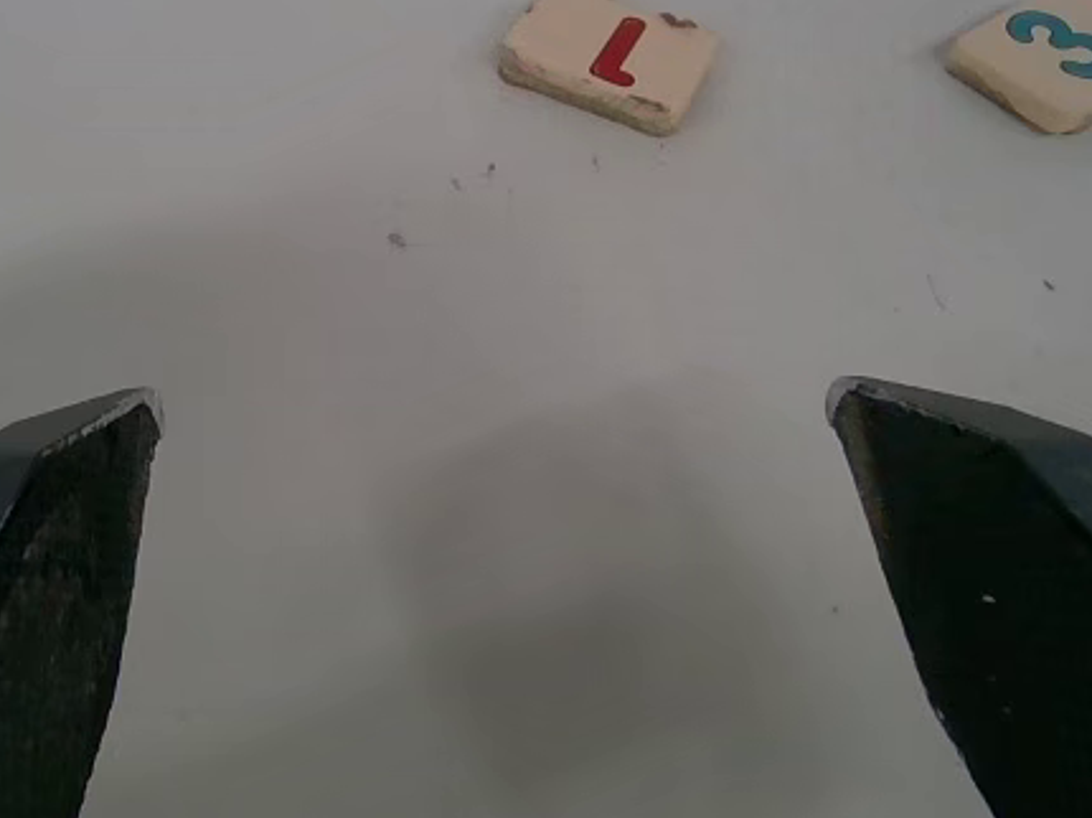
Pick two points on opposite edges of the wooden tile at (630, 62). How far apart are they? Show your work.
True size ≈ 3.5 cm
Opposite edges: (518, 21), (700, 88)
Apparent size = √((700 − 518)² + (88 − 21)²) = 194 px
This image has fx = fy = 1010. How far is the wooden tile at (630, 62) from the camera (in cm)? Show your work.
Depth = focal length × true size ÷ apparent size = 1010 × 3.5 ÷ 194 = 18.2 cm
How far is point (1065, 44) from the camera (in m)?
0.185
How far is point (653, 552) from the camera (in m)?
0.123
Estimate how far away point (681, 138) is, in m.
0.171
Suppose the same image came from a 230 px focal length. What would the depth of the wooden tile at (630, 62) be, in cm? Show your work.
Depth = focal length × true size ÷ apparent size = 230 × 3.5 ÷ 194 = 4.1 cm
